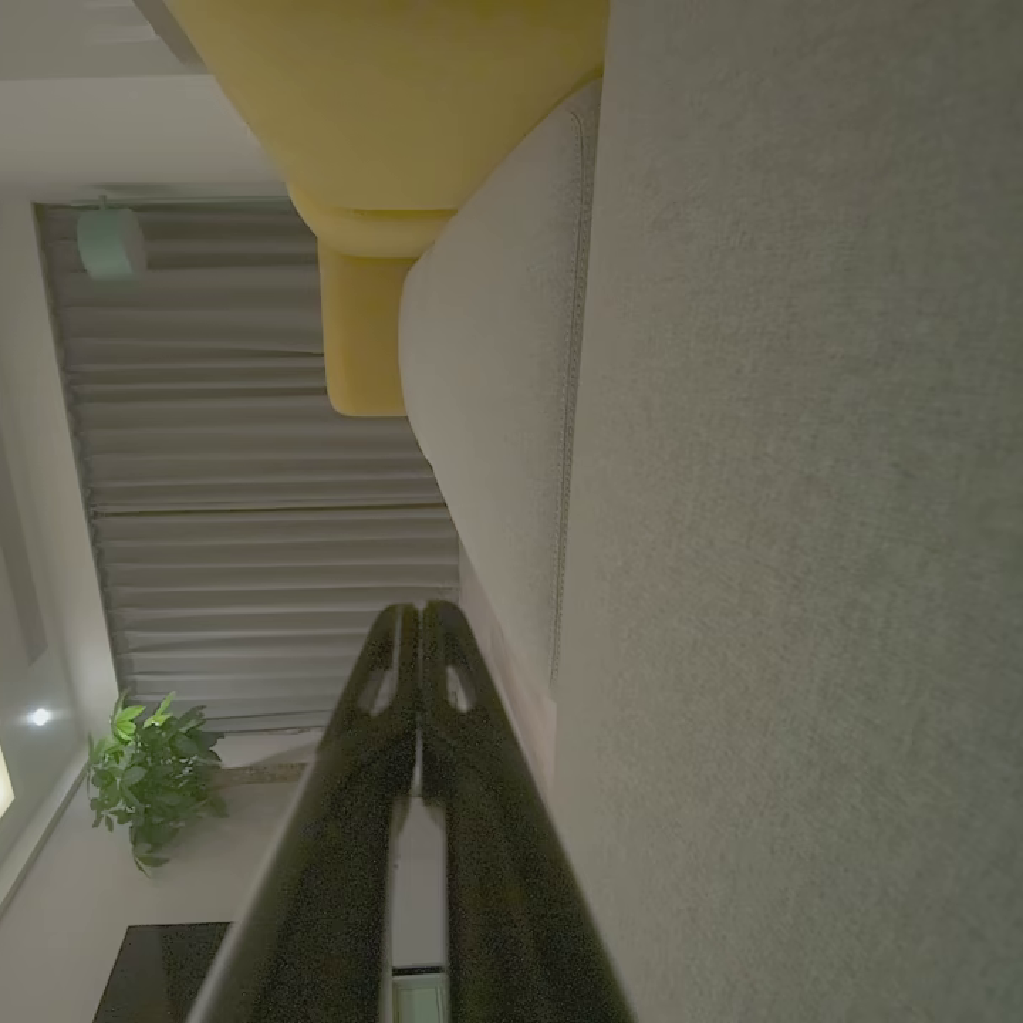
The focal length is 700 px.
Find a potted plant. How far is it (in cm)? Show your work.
Pixel: (151, 776)
Edge pixels: (150, 706), (161, 863)
Size in pixels = √((161 - 150)² + (863 - 706)²) = 157 px
Actual size ≈ 76.8 cm
Depth = focal length × actual size / size in pixels = 700 × 76.8 / 157 = 342.4 cm
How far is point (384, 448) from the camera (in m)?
3.853
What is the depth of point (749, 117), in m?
0.201
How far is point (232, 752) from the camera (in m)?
4.141
